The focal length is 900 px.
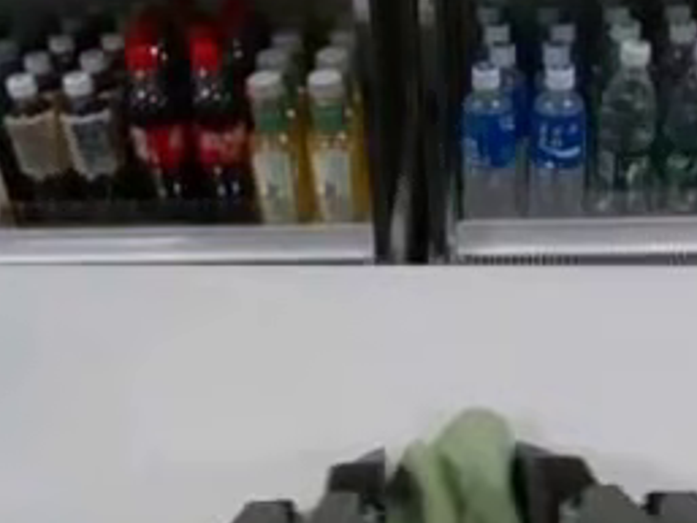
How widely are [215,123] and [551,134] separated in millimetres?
384

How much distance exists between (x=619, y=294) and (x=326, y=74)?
0.796m

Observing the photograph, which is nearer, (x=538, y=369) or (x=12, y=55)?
(x=538, y=369)

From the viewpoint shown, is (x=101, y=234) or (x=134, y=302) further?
(x=101, y=234)

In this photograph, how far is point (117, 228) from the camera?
3.685 ft

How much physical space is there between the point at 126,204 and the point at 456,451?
0.953 m

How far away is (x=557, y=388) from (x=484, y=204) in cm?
81.1

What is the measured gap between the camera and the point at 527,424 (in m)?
0.232

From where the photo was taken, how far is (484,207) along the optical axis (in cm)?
104.2

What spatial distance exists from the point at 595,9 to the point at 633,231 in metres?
0.295

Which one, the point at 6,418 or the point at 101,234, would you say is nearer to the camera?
the point at 6,418

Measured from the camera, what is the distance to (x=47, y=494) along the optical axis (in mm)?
231

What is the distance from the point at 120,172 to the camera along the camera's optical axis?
1.121m

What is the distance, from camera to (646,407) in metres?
0.233

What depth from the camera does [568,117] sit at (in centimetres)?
98.7

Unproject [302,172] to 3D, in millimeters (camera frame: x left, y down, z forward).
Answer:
(51, -105, 1083)

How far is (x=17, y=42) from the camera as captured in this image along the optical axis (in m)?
1.218

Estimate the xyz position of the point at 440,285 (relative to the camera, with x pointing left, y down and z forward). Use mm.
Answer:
(-30, 8, 287)

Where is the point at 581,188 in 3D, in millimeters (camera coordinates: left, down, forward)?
(-272, -85, 1024)

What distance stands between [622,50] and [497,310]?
77.3 centimetres

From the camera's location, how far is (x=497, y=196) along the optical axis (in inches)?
40.63
